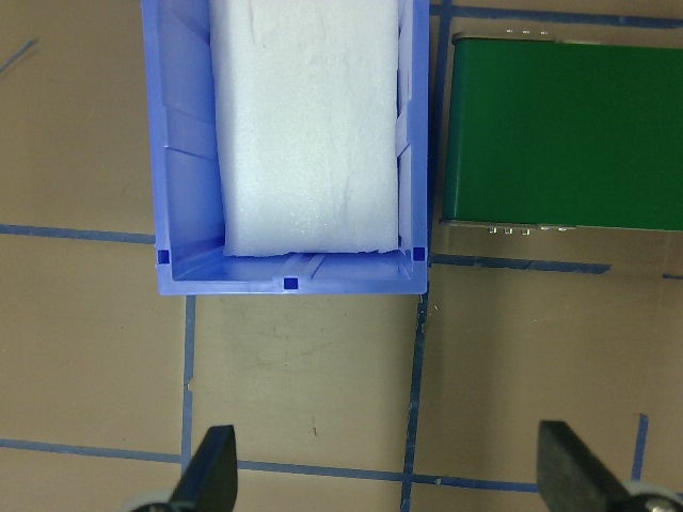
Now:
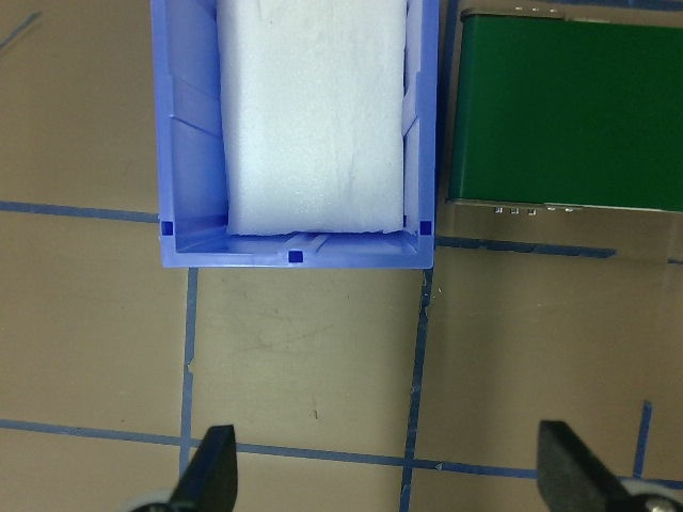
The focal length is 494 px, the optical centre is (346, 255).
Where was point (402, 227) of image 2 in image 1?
[398, 247]
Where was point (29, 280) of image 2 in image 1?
[29, 301]
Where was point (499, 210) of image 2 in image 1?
[493, 231]
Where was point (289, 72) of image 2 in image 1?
[283, 95]
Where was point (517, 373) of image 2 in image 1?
[514, 389]
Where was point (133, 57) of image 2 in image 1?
[129, 80]
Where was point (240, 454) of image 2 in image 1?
[241, 470]
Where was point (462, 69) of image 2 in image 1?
[454, 92]
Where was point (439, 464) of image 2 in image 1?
[437, 479]
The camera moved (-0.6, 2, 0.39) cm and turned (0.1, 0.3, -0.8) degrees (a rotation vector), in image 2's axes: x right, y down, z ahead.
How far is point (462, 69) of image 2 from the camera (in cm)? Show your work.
Same point in image 1: (454, 92)
Lens distortion: small
Corrected for the turn = (454, 92) rotated by (-0.1, -0.3, 0.8) degrees = (453, 95)
Shift in y = 95 - 69 = 26 px
Pixels from centre = 95 - 255 = -160 px
Depth = (focal length · move down - pixels from centre · move ahead) / shift = (494 · 2 - (-160) · 0.39) / 26 = (988 - (-62.4)) / 26 = 1050.4 / 26 = 40.4 cm
